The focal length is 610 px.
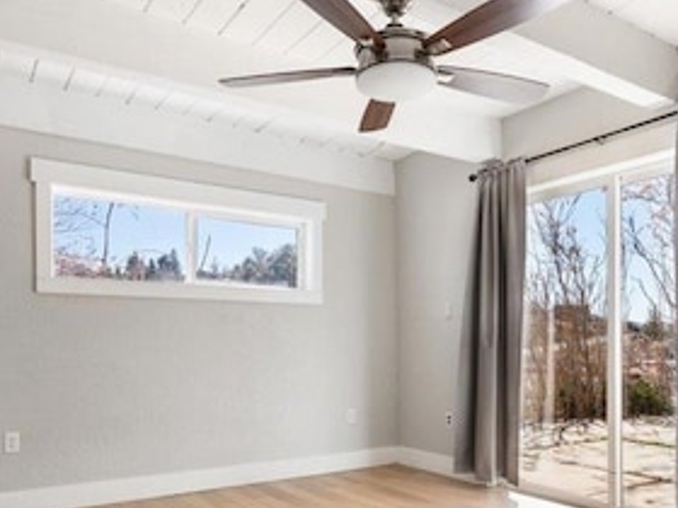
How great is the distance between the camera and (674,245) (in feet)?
10.6

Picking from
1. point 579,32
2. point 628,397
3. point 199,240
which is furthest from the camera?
point 199,240

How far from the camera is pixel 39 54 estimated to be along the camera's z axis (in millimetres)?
2955

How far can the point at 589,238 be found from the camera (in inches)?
156

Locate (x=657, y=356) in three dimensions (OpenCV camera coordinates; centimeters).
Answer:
(188, 62, 343)

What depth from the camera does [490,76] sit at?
256 cm

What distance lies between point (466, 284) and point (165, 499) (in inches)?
102

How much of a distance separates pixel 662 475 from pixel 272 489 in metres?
2.53

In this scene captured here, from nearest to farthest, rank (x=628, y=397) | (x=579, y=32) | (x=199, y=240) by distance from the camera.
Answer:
(x=579, y=32)
(x=628, y=397)
(x=199, y=240)

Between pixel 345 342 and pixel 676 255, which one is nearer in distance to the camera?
pixel 676 255

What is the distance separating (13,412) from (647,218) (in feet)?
13.1

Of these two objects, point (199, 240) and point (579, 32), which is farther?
point (199, 240)

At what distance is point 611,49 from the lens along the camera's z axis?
3042 millimetres

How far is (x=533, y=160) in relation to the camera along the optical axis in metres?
4.21

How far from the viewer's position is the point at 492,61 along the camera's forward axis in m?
3.49

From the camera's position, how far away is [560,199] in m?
4.18

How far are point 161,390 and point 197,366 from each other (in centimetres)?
30

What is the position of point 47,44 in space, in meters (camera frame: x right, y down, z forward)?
(-1.29, -0.90, 2.91)

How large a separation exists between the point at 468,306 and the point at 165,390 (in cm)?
223

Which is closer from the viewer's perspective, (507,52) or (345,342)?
(507,52)

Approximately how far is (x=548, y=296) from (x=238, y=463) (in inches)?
99.7

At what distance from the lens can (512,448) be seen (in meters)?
4.07

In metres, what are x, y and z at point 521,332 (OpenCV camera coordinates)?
(1.26, 0.56, 4.08)
